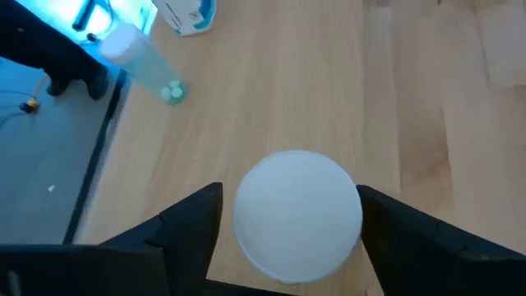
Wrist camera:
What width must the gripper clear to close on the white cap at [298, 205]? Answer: 1.6 inches
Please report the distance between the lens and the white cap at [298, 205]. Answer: 3.4 inches
